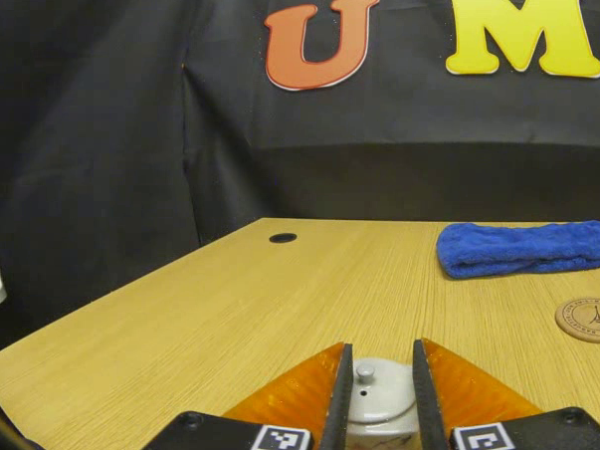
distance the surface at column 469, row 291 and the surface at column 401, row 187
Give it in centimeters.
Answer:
I'd say 34.9 cm.
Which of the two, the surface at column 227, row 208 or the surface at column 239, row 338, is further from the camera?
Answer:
the surface at column 227, row 208
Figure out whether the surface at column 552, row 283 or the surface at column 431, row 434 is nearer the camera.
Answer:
Pretty sure it's the surface at column 431, row 434.
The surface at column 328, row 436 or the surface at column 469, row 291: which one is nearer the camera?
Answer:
The surface at column 328, row 436 is closest.
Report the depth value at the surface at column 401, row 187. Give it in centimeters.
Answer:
Close to 61.6 cm.
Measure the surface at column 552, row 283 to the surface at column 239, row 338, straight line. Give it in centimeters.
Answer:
Close to 35.5 cm.
